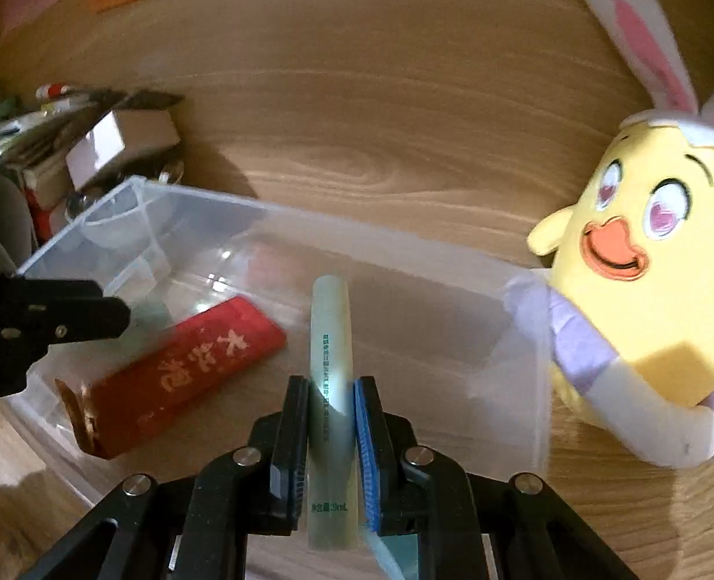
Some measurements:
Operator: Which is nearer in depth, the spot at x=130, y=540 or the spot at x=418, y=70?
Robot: The spot at x=130, y=540.
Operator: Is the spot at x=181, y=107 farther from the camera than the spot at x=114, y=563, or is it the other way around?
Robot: The spot at x=181, y=107.
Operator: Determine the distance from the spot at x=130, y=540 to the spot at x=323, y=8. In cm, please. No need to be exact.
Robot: 27 cm.
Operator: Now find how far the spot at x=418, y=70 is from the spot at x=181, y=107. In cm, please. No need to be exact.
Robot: 19 cm.
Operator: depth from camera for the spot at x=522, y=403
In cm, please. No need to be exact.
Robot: 13 cm.
